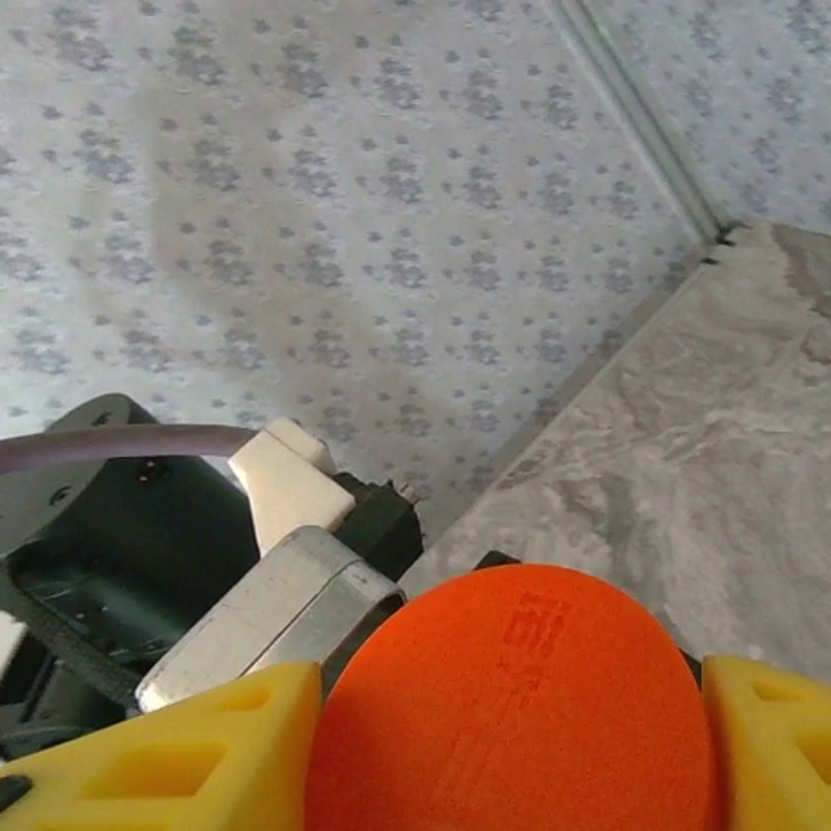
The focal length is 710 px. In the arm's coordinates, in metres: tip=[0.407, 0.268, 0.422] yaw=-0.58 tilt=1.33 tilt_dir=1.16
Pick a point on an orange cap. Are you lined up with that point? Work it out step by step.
Orange cap: pixel (518, 720)
Where the gripper would land if lowered straight down: (510, 698)
Error right in the image ≈ 0.008 m
Error up in the image ≈ -0.008 m
Image right, in the arm's axes = (cos(yaw), sin(yaw)) = (cos(-0.58), sin(-0.58)) = (0.836, -0.548)
Image up, in the arm's axes = (-sin(yaw), cos(yaw)) = (0.548, 0.836)
Move = error right * image right + error up * image up = 0.008 * (0.836, -0.548) + (-0.008) * (0.548, 0.836) = (0.002, -0.011) m
Target = tip + move = (0.407, 0.268) + (0.002, -0.011) = (0.409, 0.257) m
Length of the move = sqrt(0.002^2 + (-0.011)^2) = 0.011 m
Lined up (within 0.02 m)? 0.011 < 0.02, so yes
